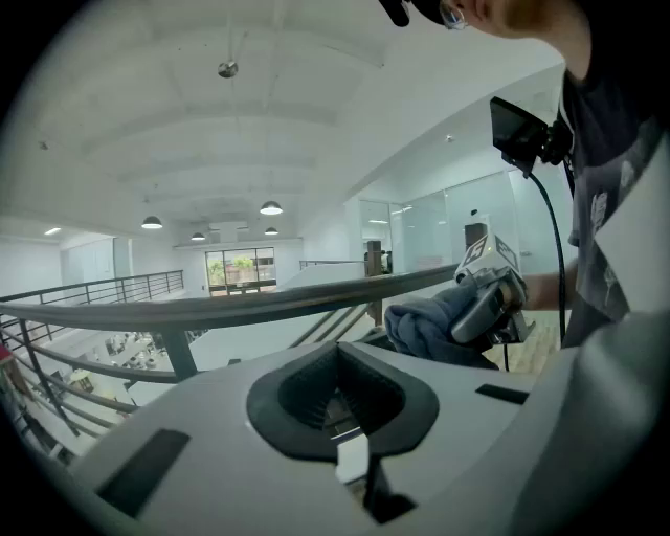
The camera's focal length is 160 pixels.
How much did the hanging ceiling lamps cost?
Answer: Can't tell from the photo
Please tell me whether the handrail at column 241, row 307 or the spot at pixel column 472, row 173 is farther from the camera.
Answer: The spot at pixel column 472, row 173
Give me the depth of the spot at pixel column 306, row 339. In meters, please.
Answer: 1.91 m
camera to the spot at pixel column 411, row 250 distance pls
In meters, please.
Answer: 3.78 m
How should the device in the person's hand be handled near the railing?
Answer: Keep a firm grip on it so that it doesn't fall over the edge.
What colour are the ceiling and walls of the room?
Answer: White
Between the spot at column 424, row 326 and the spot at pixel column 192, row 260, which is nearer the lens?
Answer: The spot at column 424, row 326
